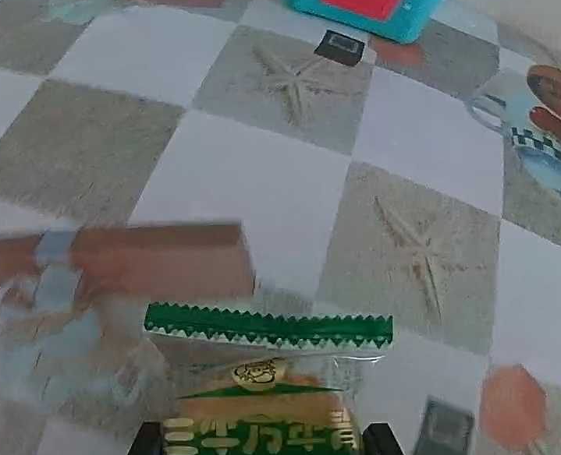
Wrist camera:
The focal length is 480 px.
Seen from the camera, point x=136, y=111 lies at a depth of 180mm.
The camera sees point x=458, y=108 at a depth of 211mm.
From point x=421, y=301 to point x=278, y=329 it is 66mm.
